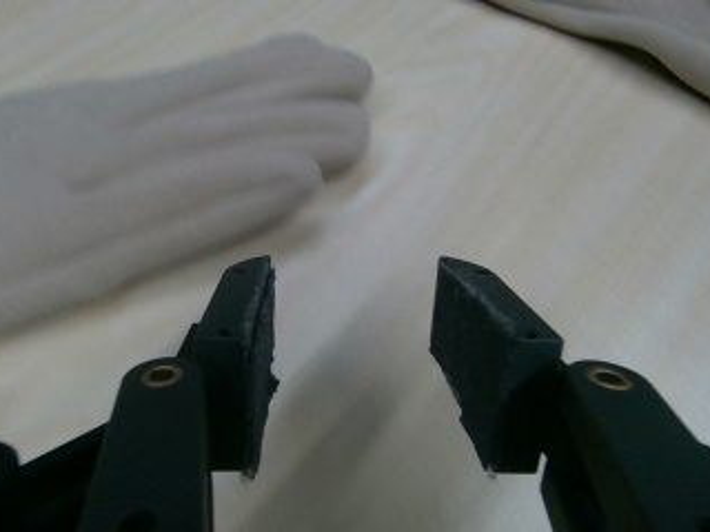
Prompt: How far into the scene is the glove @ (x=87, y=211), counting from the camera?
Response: 135 millimetres or so.

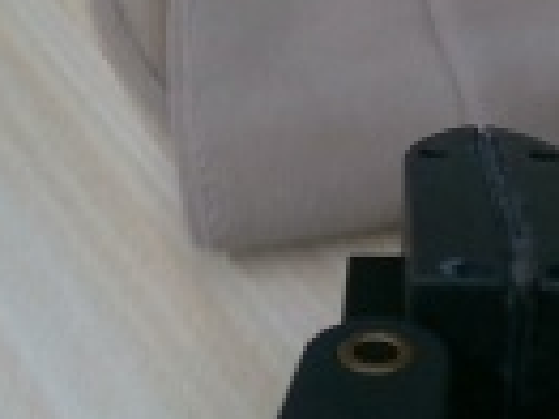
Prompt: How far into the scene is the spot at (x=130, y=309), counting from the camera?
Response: 148 millimetres or so.

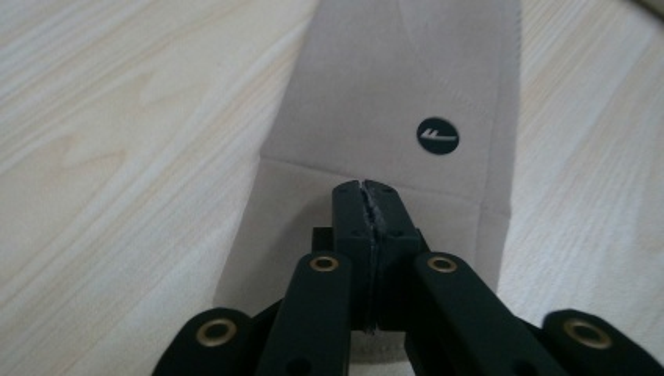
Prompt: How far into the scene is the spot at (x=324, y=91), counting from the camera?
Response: 139 millimetres or so.

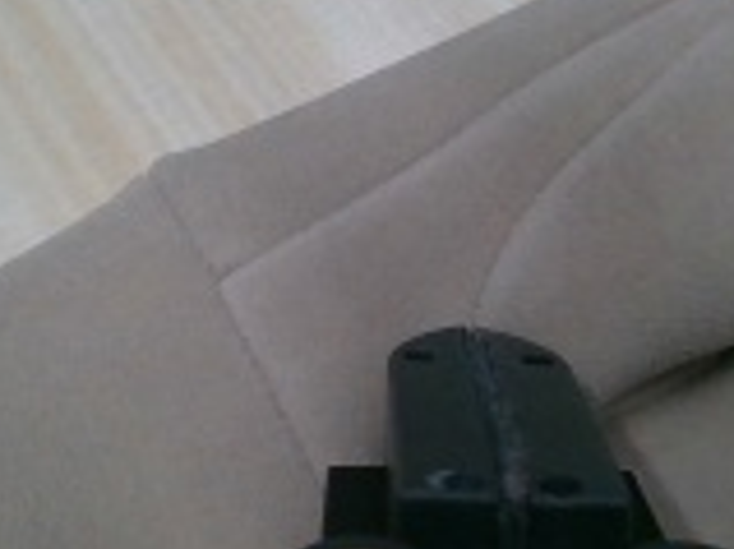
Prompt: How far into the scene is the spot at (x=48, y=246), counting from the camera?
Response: 114 millimetres or so.

